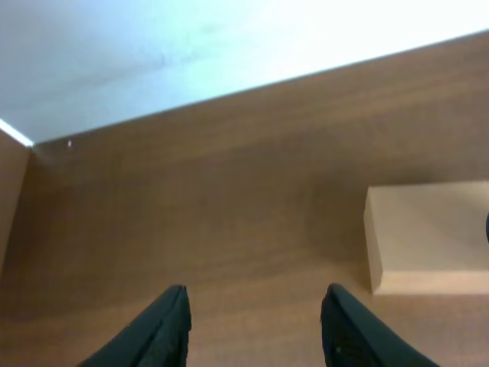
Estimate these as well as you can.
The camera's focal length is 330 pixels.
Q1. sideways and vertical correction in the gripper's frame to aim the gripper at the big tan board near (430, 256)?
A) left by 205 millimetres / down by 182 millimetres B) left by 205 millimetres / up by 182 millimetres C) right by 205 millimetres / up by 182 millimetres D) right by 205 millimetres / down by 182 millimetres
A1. D

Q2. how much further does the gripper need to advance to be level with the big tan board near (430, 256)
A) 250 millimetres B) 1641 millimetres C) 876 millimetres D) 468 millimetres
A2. A

